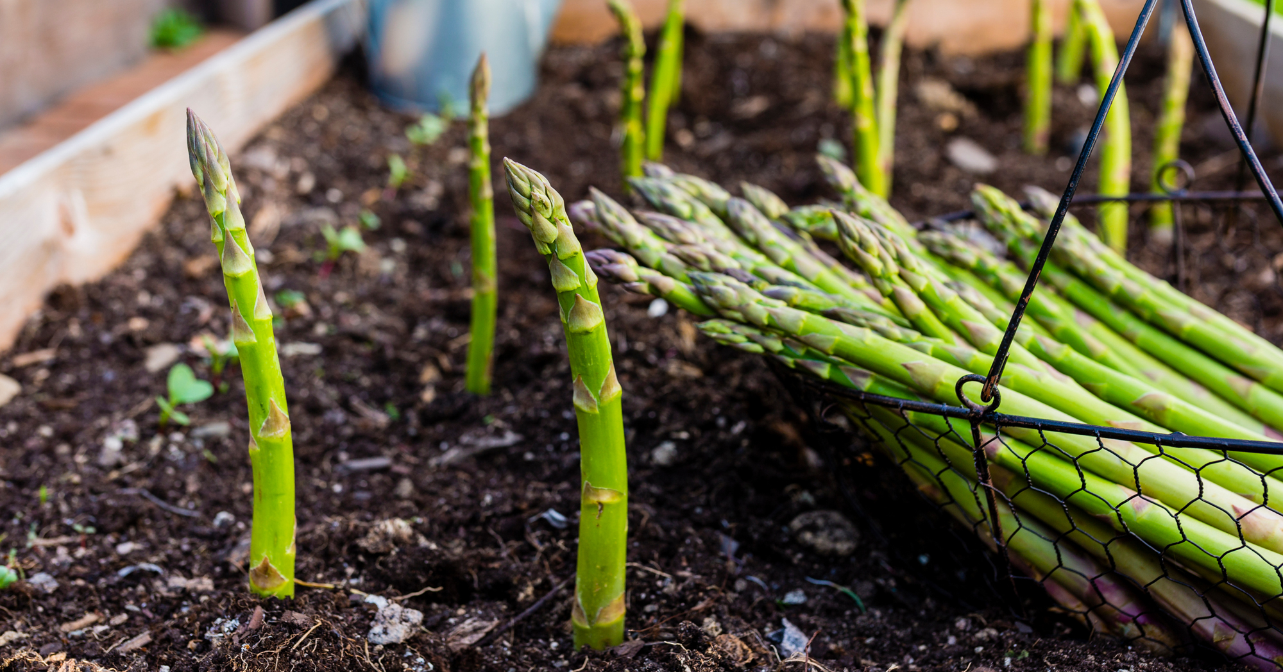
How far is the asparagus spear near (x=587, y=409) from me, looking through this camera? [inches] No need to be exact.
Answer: Estimated at 15in.
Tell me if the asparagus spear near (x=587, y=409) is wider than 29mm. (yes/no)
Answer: No.
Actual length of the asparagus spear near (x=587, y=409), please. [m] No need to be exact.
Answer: 0.16m, roughly.
